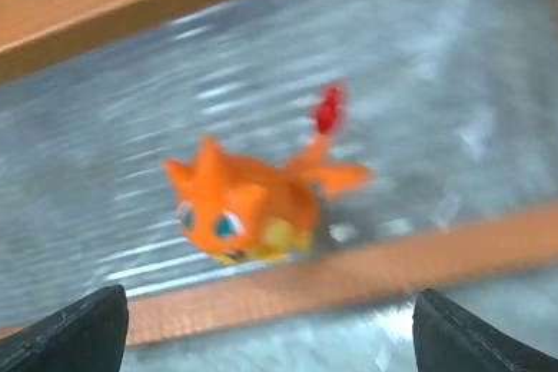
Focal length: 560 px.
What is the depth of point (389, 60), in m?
0.265
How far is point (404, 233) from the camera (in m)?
0.243
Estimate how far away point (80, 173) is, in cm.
30.6
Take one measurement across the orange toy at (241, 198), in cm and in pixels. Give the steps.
Actual size ≈ 6.0 cm
Edges: (182, 222), (332, 163)
Size in pixels = sqrt((332 - 182)^2 + (222 - 163)^2) = 161 px
